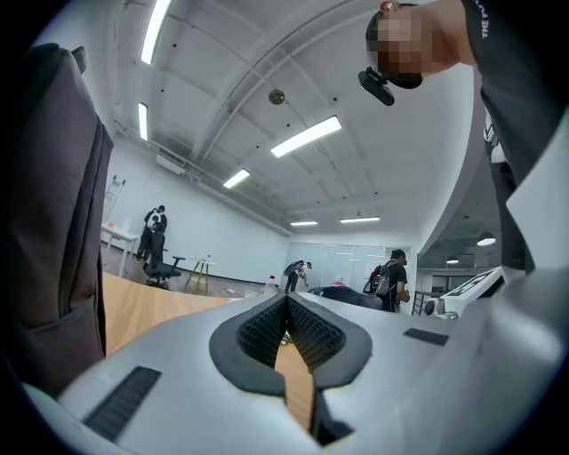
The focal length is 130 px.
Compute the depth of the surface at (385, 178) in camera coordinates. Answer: I'd say 304 centimeters.
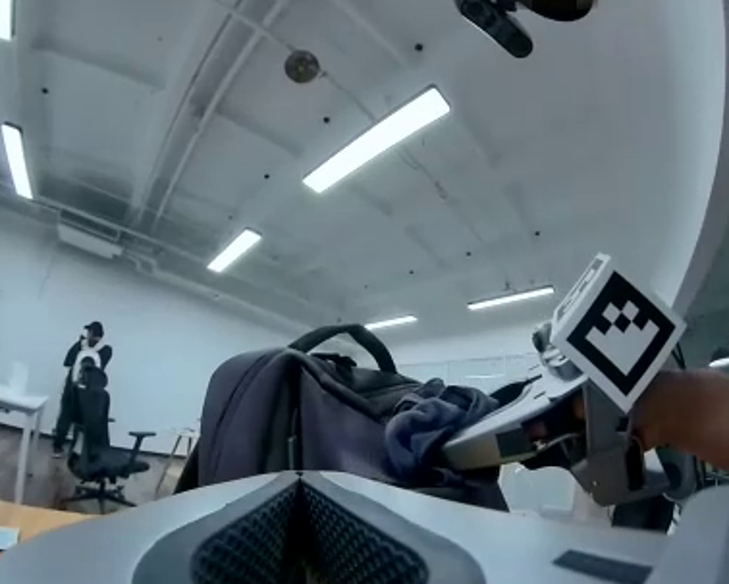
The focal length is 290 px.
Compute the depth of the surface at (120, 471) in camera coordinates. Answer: I'd say 136 centimeters.
